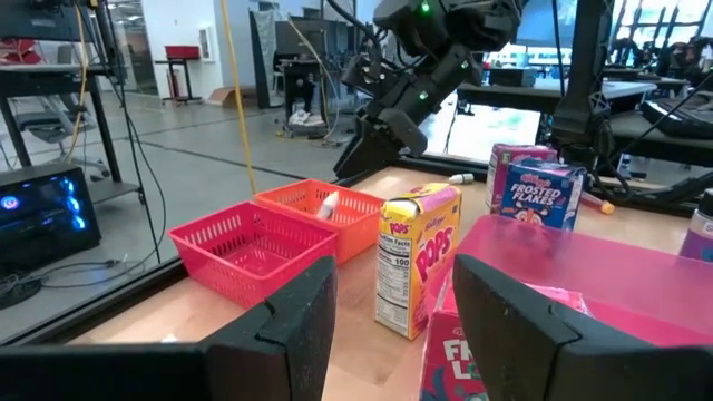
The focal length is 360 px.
1. Would it be wrong to say the blue cereal box at x=543, y=187 is in the right half of the picture?
A. no B. yes
A. no
2. From the viewpoint of someone looking back toward the camera, is the blue cereal box at x=543, y=187 on their left or right?
A. right B. left
B. left
